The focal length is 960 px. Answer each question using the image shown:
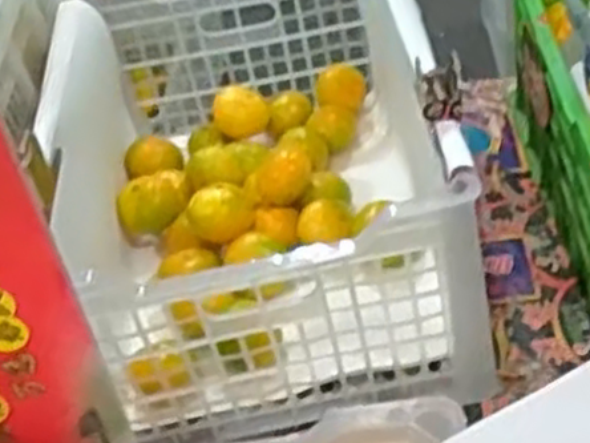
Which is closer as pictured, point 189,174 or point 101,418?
point 101,418

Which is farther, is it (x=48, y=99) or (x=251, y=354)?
(x=48, y=99)

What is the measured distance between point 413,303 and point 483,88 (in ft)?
1.795

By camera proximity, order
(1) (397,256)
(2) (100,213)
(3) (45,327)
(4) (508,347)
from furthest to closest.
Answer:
(2) (100,213) > (4) (508,347) > (1) (397,256) > (3) (45,327)

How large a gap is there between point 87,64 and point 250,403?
40.5cm

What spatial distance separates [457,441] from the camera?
0.500 m

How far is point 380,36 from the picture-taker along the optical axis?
3.719ft

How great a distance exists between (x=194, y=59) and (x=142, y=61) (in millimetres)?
62

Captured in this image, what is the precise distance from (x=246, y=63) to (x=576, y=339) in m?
0.527

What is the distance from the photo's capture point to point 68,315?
0.602 meters

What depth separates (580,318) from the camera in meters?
0.862

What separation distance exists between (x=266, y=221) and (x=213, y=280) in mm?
242

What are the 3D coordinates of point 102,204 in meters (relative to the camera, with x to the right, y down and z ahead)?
(-0.186, -0.016, 0.962)

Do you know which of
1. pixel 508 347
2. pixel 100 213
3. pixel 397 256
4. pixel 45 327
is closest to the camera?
pixel 45 327

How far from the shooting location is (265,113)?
43.59 inches

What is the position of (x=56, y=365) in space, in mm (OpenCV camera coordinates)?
(-149, 90, 617)

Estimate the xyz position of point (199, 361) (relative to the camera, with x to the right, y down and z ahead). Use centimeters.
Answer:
(-7.7, 11.4, 79.2)

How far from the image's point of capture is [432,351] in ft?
2.560

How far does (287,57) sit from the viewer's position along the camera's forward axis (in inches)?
45.36

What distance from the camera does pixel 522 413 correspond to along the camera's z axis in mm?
471

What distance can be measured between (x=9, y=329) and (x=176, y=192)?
42.9cm

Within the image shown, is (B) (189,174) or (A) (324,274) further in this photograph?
(B) (189,174)

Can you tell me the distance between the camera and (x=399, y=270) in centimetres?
72.5
